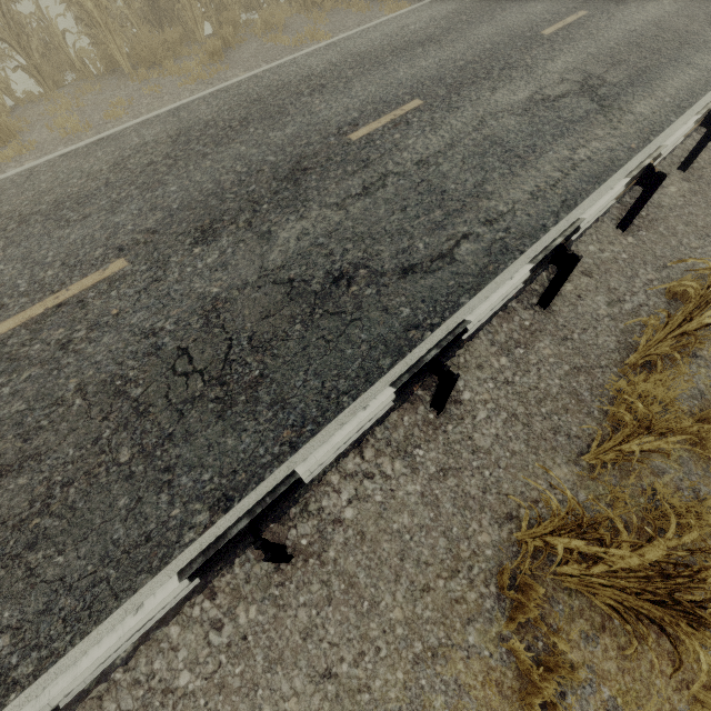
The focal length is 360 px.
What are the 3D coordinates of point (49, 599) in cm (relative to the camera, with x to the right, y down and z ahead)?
(-252, 201, 293)

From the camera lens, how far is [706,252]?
490 centimetres

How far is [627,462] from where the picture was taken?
3.53 metres

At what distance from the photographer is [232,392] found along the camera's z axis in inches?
149

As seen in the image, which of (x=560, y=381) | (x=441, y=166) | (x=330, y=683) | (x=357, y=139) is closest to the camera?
(x=330, y=683)

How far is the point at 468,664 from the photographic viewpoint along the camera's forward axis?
2.79 meters

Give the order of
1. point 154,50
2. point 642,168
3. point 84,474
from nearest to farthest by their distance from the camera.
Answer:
point 84,474 → point 642,168 → point 154,50

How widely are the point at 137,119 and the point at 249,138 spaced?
2.60 m

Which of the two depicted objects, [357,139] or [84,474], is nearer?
[84,474]

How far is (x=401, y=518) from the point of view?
3.33m

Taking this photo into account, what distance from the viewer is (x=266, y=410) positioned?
371cm

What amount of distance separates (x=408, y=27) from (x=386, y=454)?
1024 cm

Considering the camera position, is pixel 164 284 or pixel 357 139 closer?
pixel 164 284

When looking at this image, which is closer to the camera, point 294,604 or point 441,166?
point 294,604

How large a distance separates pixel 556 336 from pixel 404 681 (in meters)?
3.76

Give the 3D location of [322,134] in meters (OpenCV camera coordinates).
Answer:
(-0.57, -3.82, 6.16)

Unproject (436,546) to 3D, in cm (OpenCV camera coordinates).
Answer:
(73, 172, 321)

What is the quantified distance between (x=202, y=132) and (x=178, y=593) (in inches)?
279

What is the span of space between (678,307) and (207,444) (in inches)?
228

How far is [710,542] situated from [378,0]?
1377 cm

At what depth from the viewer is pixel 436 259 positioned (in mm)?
4699

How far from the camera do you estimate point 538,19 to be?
8391mm

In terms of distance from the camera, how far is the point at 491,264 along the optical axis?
467cm
